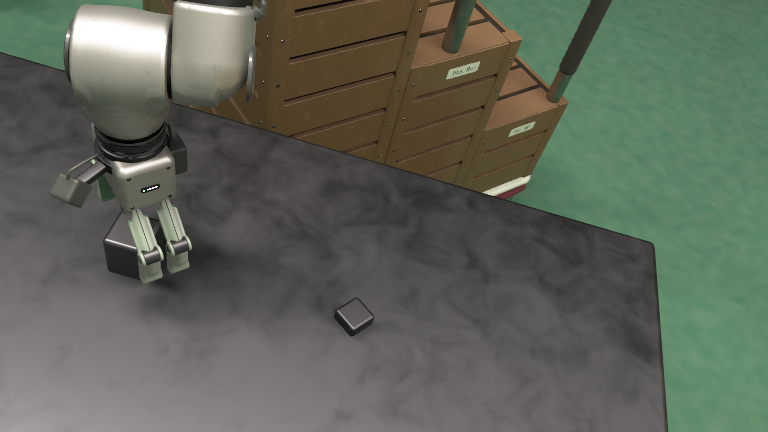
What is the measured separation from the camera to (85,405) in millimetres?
695

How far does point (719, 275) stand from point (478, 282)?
4.054ft

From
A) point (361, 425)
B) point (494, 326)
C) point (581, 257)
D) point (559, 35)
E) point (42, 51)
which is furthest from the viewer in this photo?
point (559, 35)

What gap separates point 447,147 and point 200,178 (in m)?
0.610

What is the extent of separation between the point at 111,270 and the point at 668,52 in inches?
89.51

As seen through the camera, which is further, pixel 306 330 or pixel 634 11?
pixel 634 11

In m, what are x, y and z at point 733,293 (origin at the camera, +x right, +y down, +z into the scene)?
(0.912, 0.202, 1.823)

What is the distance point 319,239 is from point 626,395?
416 millimetres

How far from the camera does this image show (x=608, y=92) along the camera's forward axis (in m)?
2.283

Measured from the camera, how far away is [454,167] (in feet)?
4.822

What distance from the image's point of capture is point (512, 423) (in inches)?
30.50

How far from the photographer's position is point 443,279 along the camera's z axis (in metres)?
0.883

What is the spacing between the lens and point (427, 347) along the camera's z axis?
0.815m

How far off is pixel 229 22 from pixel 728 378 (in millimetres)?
1529

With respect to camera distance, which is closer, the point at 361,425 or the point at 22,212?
the point at 361,425

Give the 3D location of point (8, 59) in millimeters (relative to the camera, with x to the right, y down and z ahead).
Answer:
(-525, -219, 977)

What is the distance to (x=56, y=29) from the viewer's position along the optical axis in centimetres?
195.3

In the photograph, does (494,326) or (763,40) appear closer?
(494,326)

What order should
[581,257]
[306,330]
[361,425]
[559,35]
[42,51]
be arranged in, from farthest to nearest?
1. [559,35]
2. [42,51]
3. [581,257]
4. [306,330]
5. [361,425]

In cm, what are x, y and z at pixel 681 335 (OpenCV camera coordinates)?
(72.4, 29.1, 170.0)

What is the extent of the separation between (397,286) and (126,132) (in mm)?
383

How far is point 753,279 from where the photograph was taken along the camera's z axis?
187.0cm

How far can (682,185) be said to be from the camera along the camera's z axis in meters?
2.059
